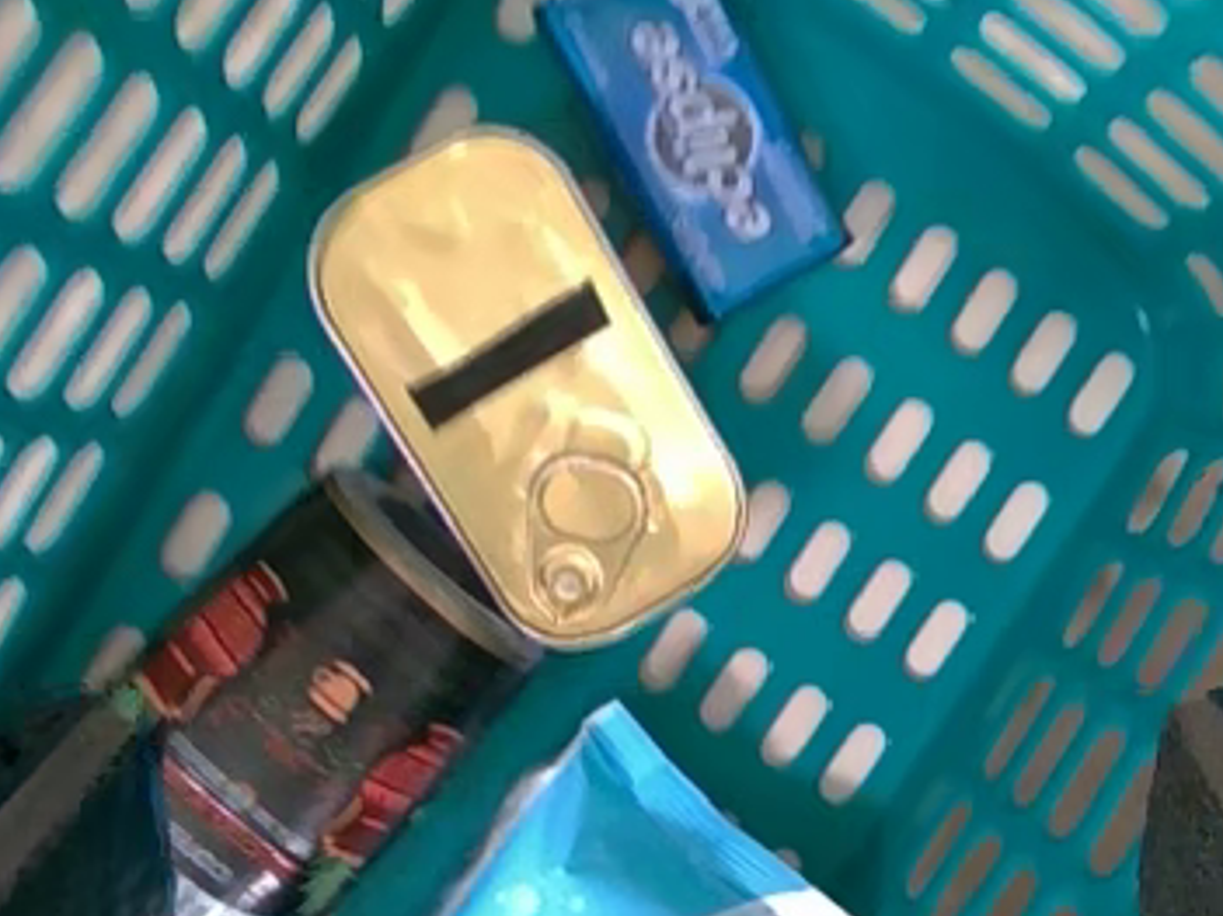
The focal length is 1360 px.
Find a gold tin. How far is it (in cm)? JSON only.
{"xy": [496, 336], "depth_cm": 27.0}
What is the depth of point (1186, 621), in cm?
27.8
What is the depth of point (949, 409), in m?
0.331
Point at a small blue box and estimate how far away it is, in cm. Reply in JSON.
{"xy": [698, 130], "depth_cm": 29.2}
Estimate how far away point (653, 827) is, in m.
0.306
